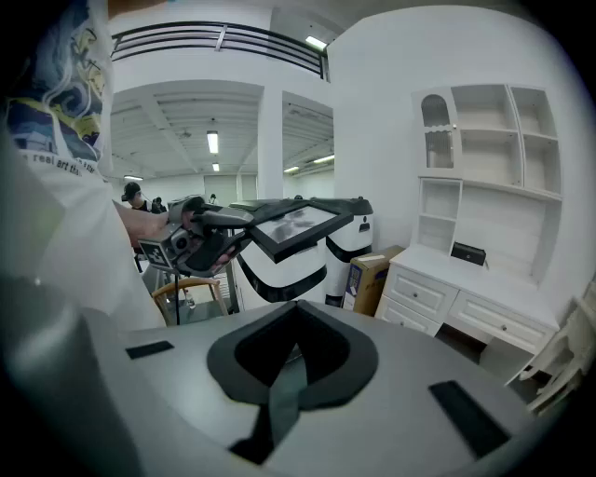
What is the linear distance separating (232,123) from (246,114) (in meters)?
0.430

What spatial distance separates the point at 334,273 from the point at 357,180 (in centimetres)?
108.8

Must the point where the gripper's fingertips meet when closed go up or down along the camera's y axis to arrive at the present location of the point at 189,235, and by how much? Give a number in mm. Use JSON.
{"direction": "up", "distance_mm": 55}

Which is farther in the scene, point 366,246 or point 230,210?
point 366,246

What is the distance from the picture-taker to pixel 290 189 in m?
4.964

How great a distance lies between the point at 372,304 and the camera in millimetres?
940

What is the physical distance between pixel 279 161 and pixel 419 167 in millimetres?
1285

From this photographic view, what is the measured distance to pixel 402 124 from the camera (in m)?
0.886

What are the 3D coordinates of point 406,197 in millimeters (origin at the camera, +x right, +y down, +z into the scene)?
(946, -351, 1046)

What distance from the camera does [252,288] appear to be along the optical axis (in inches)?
26.95

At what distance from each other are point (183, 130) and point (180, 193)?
2.727 metres

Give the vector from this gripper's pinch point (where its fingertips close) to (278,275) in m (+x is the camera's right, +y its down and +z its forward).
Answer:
(-0.090, 0.131, 0.550)

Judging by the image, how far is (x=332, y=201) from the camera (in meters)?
1.107

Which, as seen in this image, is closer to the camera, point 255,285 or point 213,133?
point 255,285

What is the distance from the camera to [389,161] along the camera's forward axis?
1.108 metres

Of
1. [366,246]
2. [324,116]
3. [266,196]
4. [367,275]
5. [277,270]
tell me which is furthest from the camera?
[324,116]

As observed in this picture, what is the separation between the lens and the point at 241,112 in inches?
75.96

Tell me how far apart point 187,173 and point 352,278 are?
577.2cm

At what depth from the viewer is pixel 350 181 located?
1579 millimetres

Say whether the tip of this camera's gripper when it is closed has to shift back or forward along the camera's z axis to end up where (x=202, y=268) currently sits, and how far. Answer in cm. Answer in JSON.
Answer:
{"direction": "forward", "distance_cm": 7.3}

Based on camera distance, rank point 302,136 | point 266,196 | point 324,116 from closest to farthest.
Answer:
1. point 266,196
2. point 324,116
3. point 302,136

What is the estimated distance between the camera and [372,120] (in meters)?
1.122

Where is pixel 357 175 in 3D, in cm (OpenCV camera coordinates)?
(66.3, -70.2, 147.8)

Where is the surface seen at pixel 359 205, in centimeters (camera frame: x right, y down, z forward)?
(48.5, -25.1, 106.3)

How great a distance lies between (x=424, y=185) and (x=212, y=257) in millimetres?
1220

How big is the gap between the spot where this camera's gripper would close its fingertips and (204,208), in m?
0.211

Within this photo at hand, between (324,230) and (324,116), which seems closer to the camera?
(324,230)
